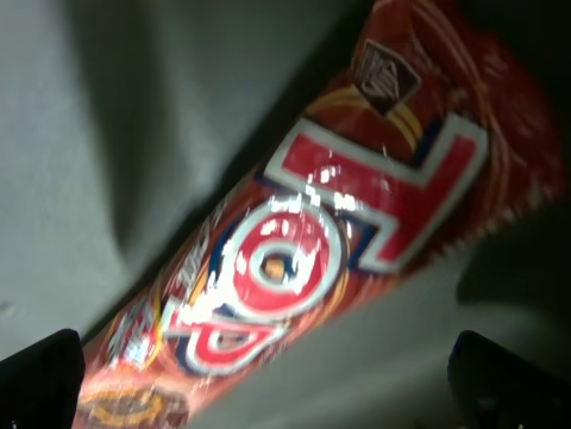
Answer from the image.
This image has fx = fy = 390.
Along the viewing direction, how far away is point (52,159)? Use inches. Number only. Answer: 3.6
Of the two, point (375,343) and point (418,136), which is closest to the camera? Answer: point (418,136)
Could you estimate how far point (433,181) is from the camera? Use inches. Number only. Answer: 3.1
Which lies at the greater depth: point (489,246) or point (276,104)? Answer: point (489,246)
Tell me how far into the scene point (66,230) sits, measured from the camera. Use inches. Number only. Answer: 4.0
